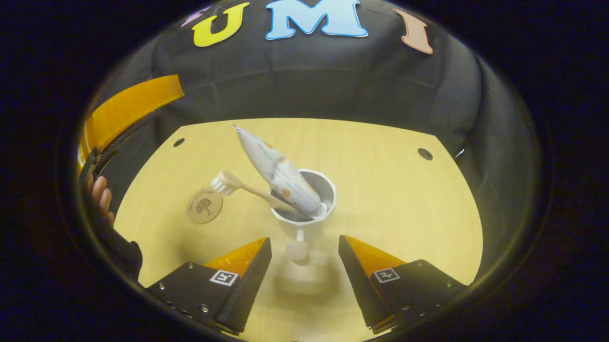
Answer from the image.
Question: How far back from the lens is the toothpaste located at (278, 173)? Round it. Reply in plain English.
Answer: I'd estimate 16cm.

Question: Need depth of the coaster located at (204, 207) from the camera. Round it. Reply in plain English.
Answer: Around 27cm.

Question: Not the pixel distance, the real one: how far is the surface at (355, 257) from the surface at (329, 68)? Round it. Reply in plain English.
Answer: Somewhere around 59cm.

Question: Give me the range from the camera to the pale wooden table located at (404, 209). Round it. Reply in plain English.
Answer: Estimated at 26cm.

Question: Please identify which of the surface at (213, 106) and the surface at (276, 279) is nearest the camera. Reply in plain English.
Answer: The surface at (276, 279).

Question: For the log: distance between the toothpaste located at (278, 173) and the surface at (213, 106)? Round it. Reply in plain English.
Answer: Roughly 72cm in a straight line.

